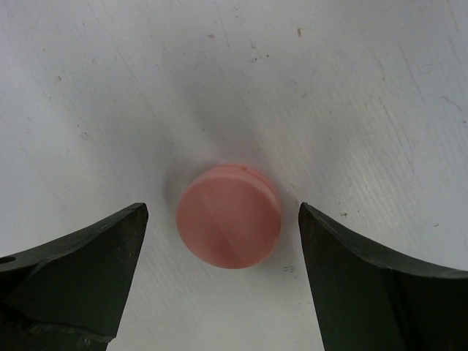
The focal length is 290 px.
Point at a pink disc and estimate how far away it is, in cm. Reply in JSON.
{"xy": [229, 208], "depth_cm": 14.3}
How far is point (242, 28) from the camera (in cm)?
13.8
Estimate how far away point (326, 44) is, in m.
0.133
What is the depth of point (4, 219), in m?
0.197
